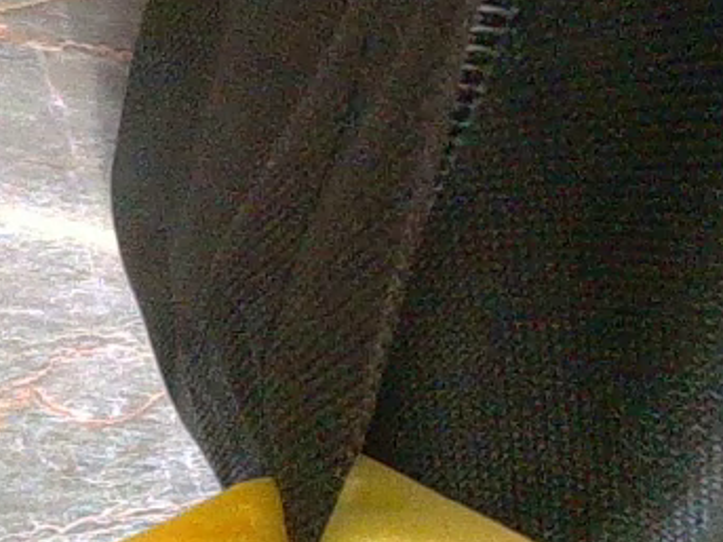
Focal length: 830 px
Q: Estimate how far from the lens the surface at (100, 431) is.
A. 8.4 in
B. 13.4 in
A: A. 8.4 in
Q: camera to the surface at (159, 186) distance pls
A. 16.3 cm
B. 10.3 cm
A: A. 16.3 cm
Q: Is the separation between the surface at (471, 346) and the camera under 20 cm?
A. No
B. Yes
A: B. Yes
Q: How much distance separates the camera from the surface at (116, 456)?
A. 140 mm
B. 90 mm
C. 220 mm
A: C. 220 mm
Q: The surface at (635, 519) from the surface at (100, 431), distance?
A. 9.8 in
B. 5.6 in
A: B. 5.6 in
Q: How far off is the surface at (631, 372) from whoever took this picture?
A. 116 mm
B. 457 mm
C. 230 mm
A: A. 116 mm
